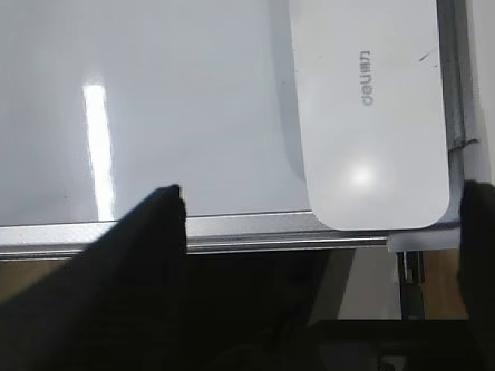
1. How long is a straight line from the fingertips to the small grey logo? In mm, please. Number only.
141
